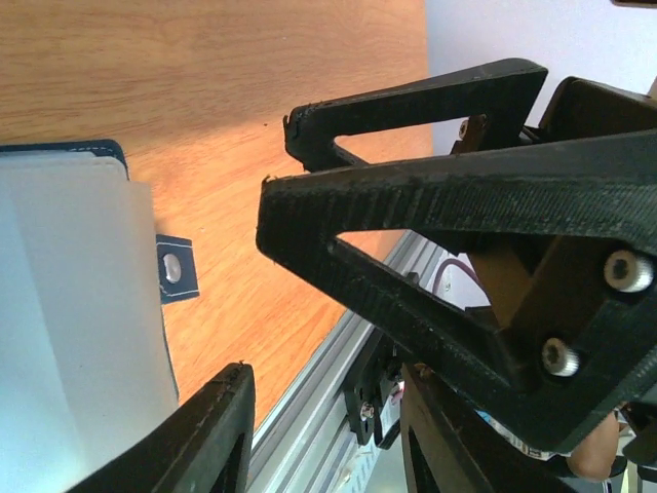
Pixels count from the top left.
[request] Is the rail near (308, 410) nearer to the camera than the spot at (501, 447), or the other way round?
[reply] The spot at (501, 447).
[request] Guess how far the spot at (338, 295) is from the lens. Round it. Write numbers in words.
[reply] Eight centimetres.
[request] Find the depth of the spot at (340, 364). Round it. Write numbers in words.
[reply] Thirty-one centimetres.
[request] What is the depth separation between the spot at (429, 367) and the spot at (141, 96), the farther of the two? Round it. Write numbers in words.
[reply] Six centimetres.
